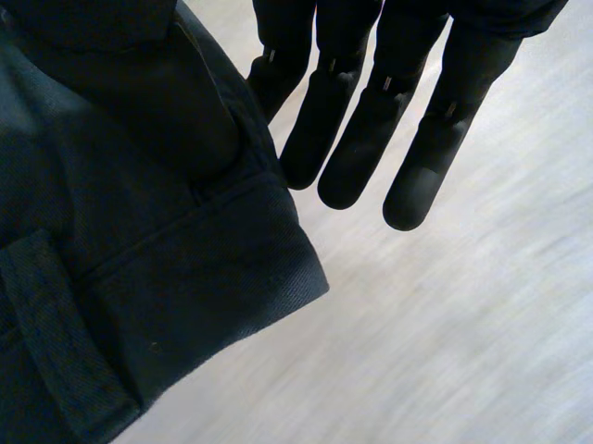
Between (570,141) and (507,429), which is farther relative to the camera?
(570,141)

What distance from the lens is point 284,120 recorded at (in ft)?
2.018

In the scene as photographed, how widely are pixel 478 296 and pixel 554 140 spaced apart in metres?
0.338

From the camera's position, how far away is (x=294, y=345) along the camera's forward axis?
518 mm

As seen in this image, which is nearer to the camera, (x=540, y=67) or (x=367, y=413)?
(x=367, y=413)

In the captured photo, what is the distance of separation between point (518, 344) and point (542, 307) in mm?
75

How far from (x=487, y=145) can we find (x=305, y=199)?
344 mm

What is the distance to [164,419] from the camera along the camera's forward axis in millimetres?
478

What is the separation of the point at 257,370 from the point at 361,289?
191 mm

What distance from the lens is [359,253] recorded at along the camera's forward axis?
1.847 feet

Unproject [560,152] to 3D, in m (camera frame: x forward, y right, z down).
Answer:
(0.653, 0.482, -0.121)

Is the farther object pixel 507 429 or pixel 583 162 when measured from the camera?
pixel 583 162

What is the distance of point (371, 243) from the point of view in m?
0.570

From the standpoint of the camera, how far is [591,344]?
1.849ft

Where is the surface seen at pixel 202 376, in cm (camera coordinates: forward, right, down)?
(49.6, -12.4, 21.4)

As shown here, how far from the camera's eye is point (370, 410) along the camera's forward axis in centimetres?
50.6

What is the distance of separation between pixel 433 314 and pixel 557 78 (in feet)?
1.746

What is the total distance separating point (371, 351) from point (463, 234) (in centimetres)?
24.2

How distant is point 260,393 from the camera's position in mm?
498

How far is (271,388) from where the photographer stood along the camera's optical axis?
1.642ft

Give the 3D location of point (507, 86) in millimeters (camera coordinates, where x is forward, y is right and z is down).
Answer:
(678, 401, -249)
